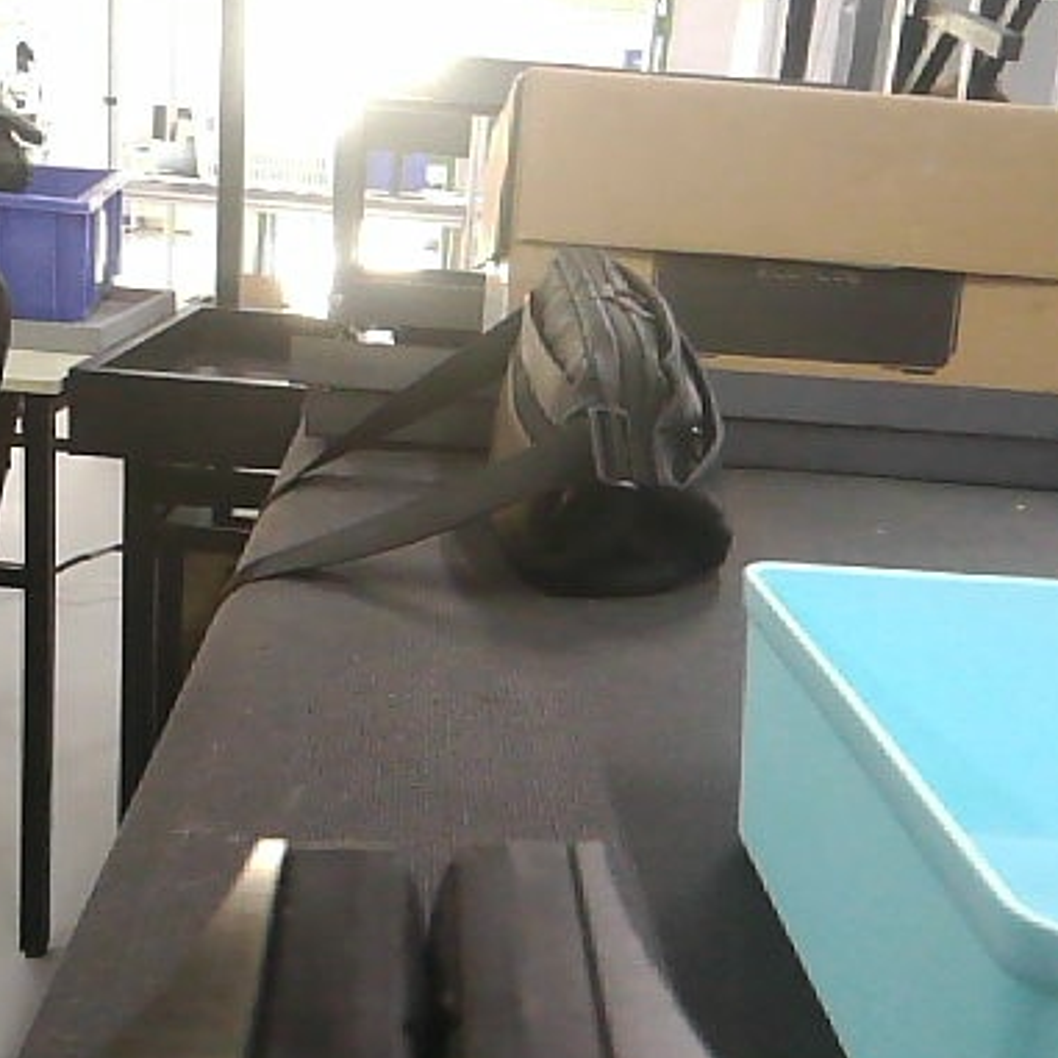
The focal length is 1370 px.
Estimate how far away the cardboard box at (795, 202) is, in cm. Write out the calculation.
Actual size ≈ 21.5 cm
Edges: (780, 371), (807, 86)
Size in the image = √((807 − 780)² + (371 − 86)²) = 286 px
Depth = focal length × actual size ÷ size in the image = 1370 × 21.5 ÷ 286 = 103.0 cm
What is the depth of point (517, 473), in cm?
72.0
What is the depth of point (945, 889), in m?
0.286
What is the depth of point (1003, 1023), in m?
0.260
